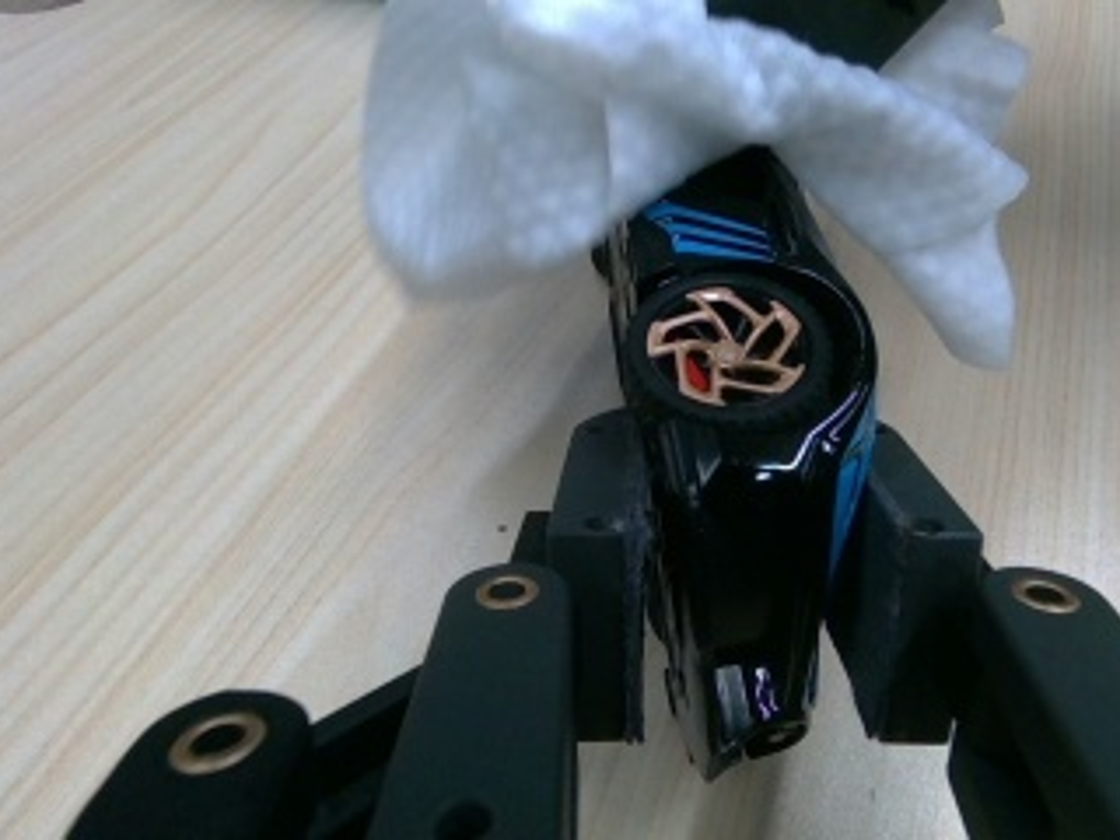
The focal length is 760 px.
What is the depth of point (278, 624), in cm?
13.1
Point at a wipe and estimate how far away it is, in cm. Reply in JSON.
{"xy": [554, 103], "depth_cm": 8.3}
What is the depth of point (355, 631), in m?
0.131
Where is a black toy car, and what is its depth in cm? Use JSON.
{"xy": [747, 358], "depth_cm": 7.0}
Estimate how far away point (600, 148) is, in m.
0.085
